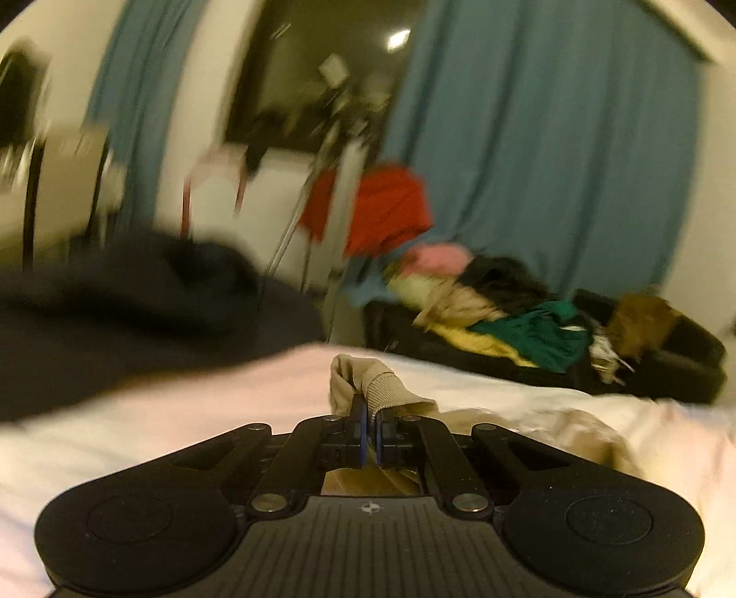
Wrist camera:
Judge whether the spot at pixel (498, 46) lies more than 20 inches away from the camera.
Yes.
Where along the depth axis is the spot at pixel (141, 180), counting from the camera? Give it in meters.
1.187 meters.
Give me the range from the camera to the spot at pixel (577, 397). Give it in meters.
0.448 meters.
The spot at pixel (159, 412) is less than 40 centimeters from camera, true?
Yes.
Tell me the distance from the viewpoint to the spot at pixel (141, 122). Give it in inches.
42.4 inches.
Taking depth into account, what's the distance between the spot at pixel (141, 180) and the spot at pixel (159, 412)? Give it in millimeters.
1463 millimeters.
